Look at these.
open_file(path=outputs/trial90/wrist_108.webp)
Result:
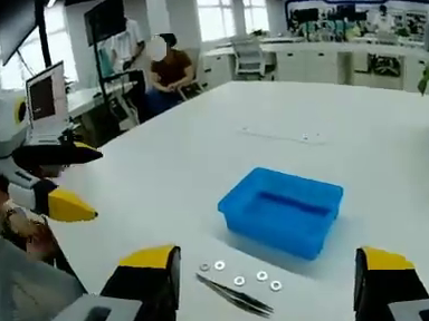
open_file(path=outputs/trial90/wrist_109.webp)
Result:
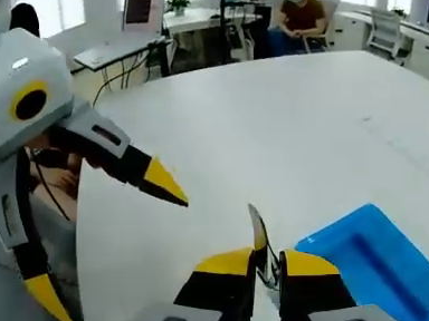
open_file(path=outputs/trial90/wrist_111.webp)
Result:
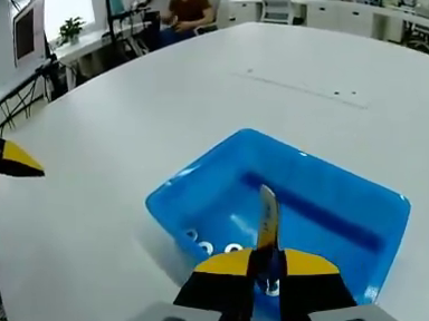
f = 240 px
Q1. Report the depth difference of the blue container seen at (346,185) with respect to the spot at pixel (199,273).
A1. About 0.3 ft.

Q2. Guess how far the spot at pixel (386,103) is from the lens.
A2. About 1.0 ft.

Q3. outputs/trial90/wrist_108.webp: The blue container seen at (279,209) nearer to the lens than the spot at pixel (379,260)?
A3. No.

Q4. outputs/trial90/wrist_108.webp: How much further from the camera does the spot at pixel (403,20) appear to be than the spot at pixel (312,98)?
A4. About 7.3 ft.

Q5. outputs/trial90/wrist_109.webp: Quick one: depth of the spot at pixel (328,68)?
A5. About 2.2 ft.

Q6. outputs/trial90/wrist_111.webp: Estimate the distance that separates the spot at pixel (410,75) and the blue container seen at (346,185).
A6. About 1.5 ft.

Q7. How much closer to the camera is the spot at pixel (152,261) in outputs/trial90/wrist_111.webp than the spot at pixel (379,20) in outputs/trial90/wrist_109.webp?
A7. 5.2 ft.

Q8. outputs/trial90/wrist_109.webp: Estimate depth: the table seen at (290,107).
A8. About 1.7 ft.

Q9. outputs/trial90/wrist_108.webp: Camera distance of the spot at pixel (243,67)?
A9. About 9.5 ft.

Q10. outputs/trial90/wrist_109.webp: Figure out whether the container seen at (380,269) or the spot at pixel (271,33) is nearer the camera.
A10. The container seen at (380,269).

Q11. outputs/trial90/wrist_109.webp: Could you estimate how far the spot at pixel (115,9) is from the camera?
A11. About 10.3 ft.

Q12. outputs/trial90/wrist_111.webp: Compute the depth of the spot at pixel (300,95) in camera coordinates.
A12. About 1.2 ft.

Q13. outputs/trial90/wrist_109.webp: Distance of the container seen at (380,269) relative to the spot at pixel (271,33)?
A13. About 7.0 ft.

